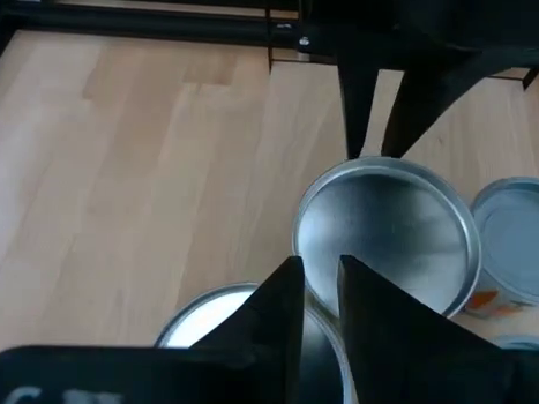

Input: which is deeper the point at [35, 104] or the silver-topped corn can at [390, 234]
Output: The point at [35, 104] is farther.
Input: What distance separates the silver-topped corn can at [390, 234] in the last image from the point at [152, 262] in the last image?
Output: Approximately 19.9 cm.
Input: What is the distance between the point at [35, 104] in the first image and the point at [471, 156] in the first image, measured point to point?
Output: Close to 38.2 cm.
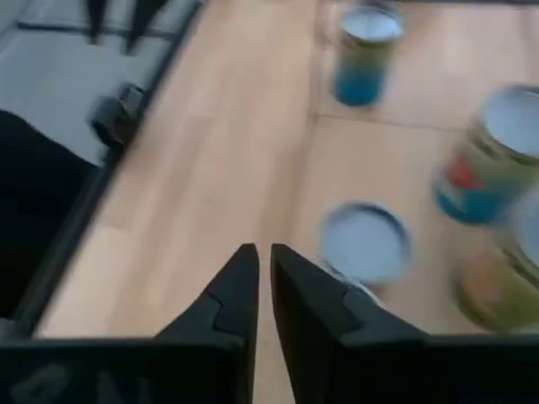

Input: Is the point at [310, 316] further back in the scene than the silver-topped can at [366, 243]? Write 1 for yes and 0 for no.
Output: 0
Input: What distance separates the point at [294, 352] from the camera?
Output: Estimated at 8.7 cm.
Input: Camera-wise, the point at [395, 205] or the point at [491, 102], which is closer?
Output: the point at [491, 102]
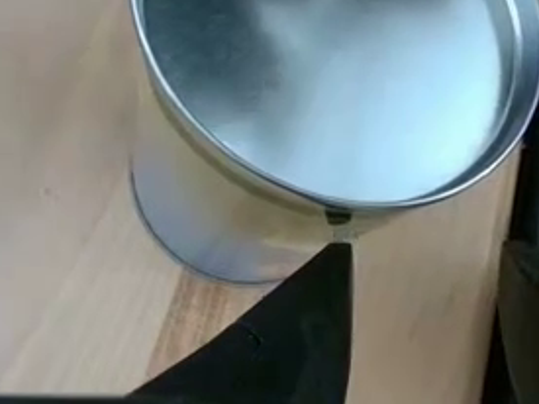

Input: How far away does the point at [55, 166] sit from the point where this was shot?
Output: I'd say 17.7 cm.
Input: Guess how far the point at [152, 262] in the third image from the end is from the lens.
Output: Approximately 28.6 cm.
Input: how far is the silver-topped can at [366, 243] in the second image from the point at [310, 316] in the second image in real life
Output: Roughly 21.8 cm.
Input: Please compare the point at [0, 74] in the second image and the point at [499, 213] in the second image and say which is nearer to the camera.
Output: I'd say the point at [499, 213] in the second image.
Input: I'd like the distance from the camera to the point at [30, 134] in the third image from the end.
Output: Approximately 34.5 cm.
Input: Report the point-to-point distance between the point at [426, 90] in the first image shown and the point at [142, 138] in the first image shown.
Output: Around 25.7 cm, point to point.
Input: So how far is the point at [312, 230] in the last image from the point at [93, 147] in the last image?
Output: Roughly 9.5 cm.
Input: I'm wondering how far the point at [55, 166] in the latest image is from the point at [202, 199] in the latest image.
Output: Looks like 7.9 cm.
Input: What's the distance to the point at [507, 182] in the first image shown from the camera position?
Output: The depth is 18.4 cm.
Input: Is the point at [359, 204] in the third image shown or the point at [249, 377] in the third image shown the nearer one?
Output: The nearer one is the point at [249, 377] in the third image shown.
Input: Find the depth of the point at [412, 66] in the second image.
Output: The camera is 51.8 cm from the point at [412, 66] in the second image.
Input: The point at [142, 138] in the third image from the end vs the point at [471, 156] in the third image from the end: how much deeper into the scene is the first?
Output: Depth difference is 8.0 cm.
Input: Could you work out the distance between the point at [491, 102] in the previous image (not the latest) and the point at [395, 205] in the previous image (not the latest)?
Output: Just about 11.2 cm.
